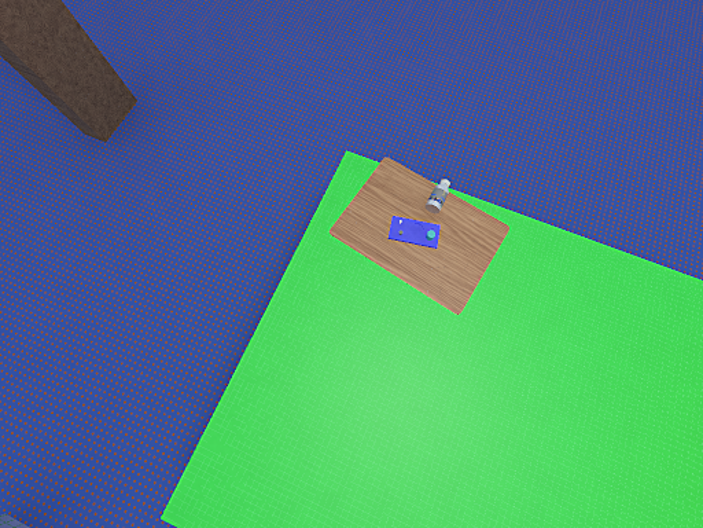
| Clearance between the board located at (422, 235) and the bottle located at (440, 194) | 4 cm |
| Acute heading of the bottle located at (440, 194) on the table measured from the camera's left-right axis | 62 degrees |
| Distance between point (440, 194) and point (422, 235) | 14 cm |
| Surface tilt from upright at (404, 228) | 88 degrees |
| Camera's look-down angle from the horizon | 72 degrees |
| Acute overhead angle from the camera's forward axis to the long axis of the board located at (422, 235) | 78 degrees |
